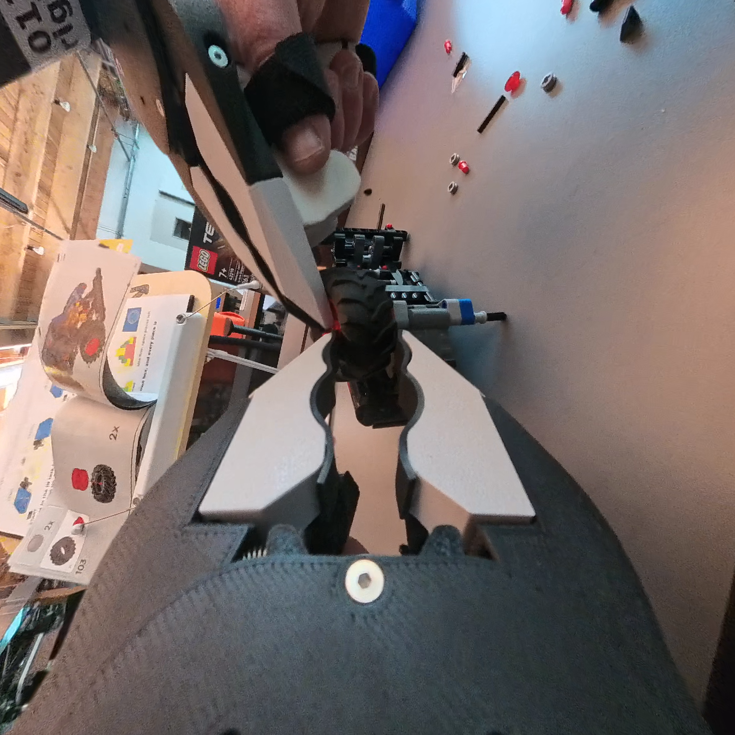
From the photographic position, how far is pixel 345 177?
0.473 ft

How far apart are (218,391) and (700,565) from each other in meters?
1.666

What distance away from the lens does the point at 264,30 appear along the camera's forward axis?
0.368 feet

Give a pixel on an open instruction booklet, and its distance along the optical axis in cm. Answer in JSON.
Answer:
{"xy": [87, 338], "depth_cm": 27.8}

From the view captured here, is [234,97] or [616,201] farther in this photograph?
[616,201]

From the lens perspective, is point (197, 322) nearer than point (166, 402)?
No

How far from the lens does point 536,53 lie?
197mm

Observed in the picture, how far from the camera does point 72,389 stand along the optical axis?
0.323 metres

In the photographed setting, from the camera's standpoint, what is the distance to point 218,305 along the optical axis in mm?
3183

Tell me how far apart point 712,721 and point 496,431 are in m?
0.105

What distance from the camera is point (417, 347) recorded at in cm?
11.9

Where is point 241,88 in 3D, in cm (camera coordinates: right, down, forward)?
(-4.4, -9.7, 10.7)

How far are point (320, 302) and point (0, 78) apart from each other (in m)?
0.149

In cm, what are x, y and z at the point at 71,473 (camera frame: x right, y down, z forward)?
(-31.3, 11.2, 32.6)

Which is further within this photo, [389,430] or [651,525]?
[389,430]

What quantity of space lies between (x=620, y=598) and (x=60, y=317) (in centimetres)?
43.2

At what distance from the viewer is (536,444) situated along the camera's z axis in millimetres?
79

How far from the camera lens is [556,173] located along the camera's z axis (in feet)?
0.558
